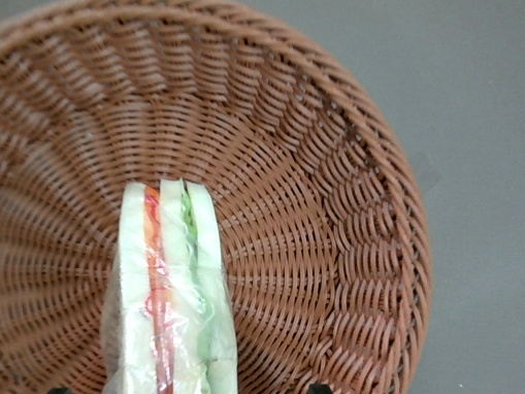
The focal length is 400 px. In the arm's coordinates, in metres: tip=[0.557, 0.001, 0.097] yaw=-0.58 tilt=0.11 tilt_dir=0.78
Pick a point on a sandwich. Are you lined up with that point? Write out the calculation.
Sandwich: at (174, 343)
Spot straight below the gripper: (187, 373)
Error right in the picture ≈ -0.005 m
Error up in the picture ≈ 0.012 m
Picture right, in the arm's axes = (cos(yaw), sin(yaw)) = (cos(-0.58), sin(-0.58)) = (0.836, -0.548)
Picture up, in the arm's axes = (-sin(yaw), cos(yaw)) = (0.548, 0.836)
Move = error right × picture right + error up × picture up = -0.005 × (0.836, -0.548) + 0.012 × (0.548, 0.836) = (0.002, 0.013) m
Goal = tip + move = (0.557, 0.001) + (0.002, 0.013) = (0.559, 0.014) m
Length of the move = √(0.002² + 0.013²) = 0.013 m
Lined up (within 0.02 m)? 0.013 < 0.02, so yes
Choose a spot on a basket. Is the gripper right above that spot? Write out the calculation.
Basket: at (328, 198)
Spot straight below the gripper: (187, 373)
Error right in the picture ≈ 0.082 m
Error up in the picture ≈ 0.076 m
Picture right, in the arm's axes = (cos(yaw), sin(yaw)) = (cos(-0.58), sin(-0.58)) = (0.836, -0.548)
Picture up, in the arm's axes = (-sin(yaw), cos(yaw)) = (0.548, 0.836)
Move = error right × picture right + error up × picture up = 0.082 × (0.836, -0.548) + 0.076 × (0.548, 0.836) = (0.110, 0.019) m
Goal = tip + move = (0.557, 0.001) + (0.110, 0.019) = (0.667, 0.020) m
Length of the move = √(0.110² + 0.019²) = 0.112 m
Lined up (within 0.02 m)? 0.112 ≥ 0.02, so no
